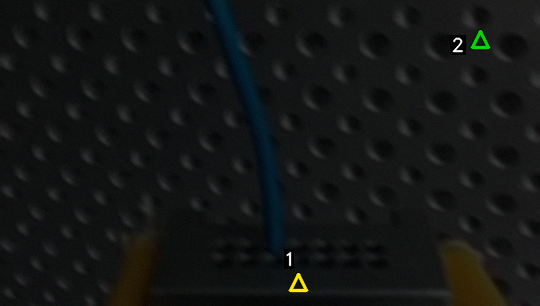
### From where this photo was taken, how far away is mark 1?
Approx. 113 millimeters.

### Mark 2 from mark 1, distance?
Approx. 155 millimeters.

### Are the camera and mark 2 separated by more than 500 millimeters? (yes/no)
No.

